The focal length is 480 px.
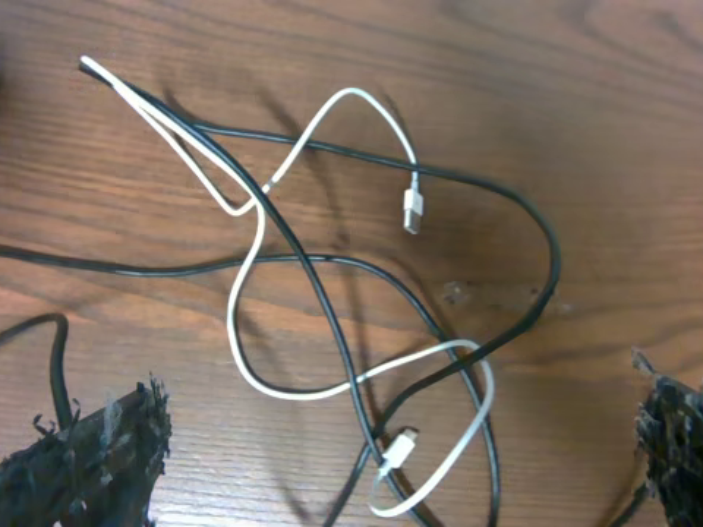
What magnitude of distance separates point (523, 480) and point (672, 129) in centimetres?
26.7

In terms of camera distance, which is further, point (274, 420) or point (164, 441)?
point (274, 420)

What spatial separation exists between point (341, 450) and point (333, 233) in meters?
0.13

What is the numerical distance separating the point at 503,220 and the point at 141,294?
0.746ft

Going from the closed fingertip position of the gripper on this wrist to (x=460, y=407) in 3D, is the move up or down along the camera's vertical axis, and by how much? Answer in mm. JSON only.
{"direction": "down", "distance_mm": 51}

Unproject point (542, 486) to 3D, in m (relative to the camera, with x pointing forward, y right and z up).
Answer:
(0.266, 0.111, -0.130)

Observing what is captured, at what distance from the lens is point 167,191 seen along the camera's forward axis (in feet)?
1.00

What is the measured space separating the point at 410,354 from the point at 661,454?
0.678 ft

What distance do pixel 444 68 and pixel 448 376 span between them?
21.3cm

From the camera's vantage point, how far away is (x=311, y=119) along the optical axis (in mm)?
319

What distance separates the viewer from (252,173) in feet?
1.01

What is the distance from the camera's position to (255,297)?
290 millimetres

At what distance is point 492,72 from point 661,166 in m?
0.14

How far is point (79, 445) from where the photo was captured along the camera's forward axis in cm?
8.0

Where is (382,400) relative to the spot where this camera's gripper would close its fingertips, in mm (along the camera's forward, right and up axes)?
(182, 11, -45)

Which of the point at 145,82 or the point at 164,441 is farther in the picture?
the point at 145,82

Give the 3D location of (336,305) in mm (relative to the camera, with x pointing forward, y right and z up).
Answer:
(290, -9, -25)

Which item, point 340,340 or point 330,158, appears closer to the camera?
point 340,340

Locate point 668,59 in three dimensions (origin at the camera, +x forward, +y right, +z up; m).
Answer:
(0.338, 0.241, 0.156)

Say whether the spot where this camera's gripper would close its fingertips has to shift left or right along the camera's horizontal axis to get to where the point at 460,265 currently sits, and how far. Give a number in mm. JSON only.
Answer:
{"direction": "right", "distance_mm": 61}

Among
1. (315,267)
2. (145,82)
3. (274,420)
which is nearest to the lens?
(274,420)

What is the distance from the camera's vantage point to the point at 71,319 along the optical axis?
28.5cm

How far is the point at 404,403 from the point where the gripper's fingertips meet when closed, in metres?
0.19

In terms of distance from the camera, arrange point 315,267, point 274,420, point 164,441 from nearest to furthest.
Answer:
point 164,441 → point 274,420 → point 315,267

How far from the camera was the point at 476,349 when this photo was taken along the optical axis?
0.28 metres

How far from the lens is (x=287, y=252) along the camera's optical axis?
0.975 feet

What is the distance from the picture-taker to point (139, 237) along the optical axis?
0.975 ft
